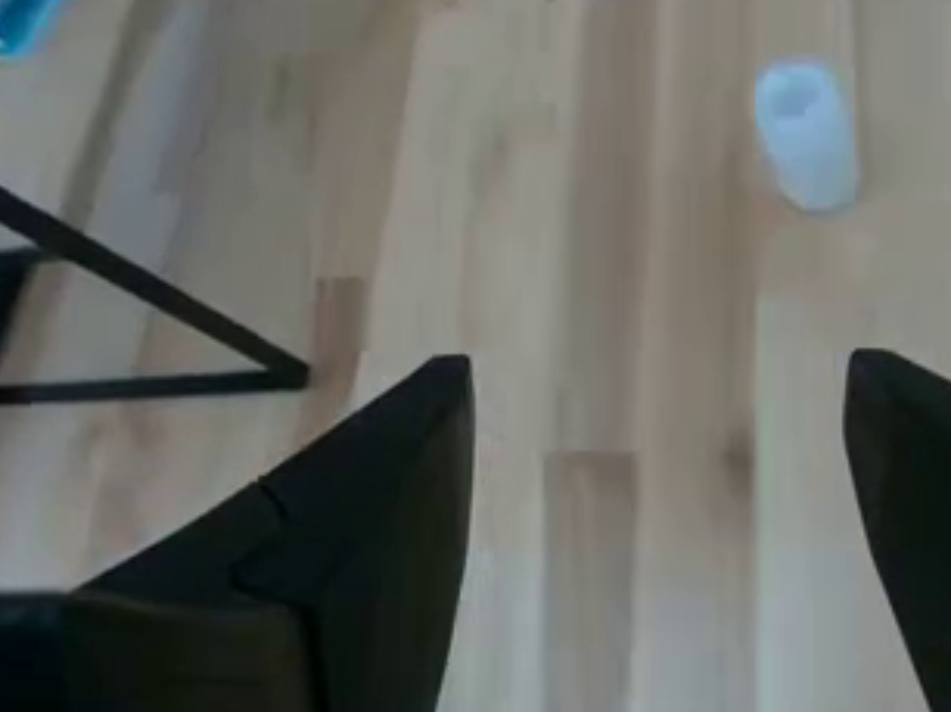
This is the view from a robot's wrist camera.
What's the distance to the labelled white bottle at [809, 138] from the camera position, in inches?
Around 13.9 in.
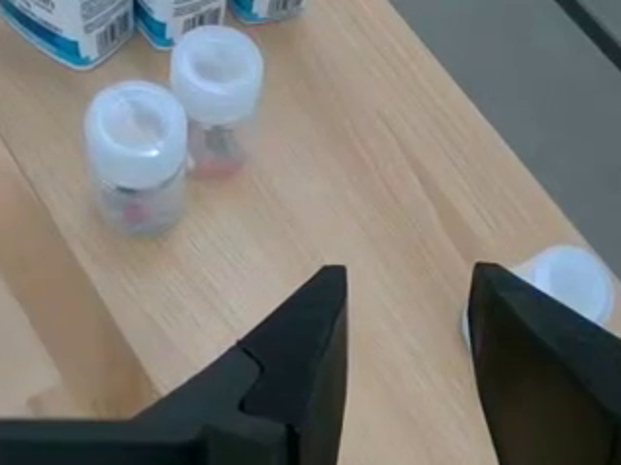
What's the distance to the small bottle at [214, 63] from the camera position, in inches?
Around 8.9 in.
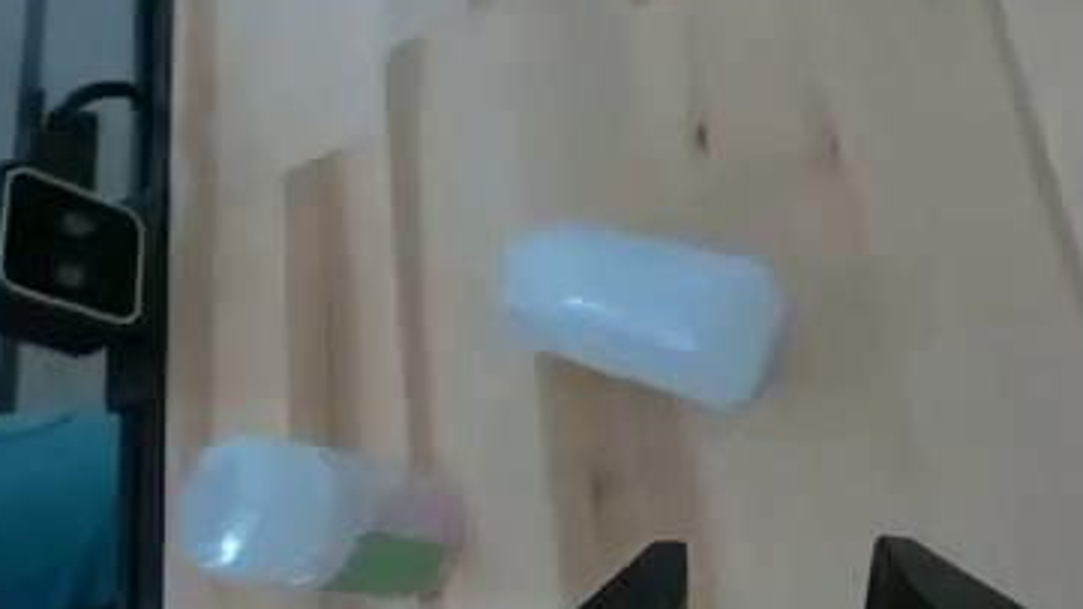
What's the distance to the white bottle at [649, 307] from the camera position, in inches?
Around 8.3 in.
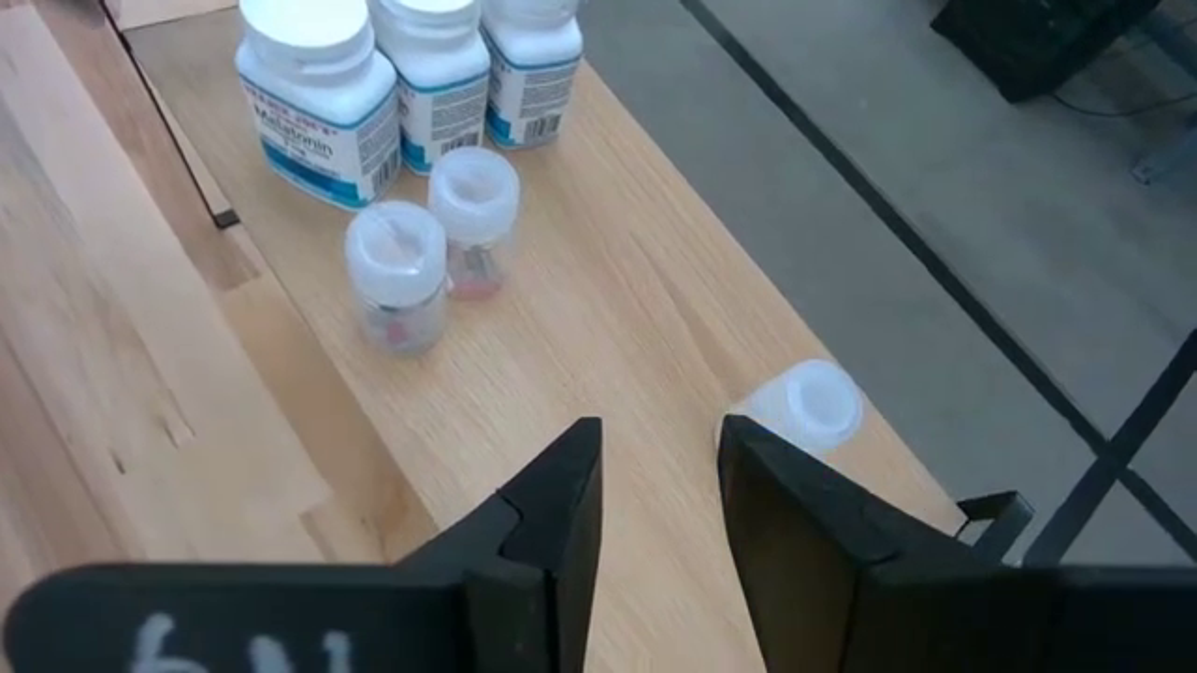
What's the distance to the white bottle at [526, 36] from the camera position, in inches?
Around 9.8 in.
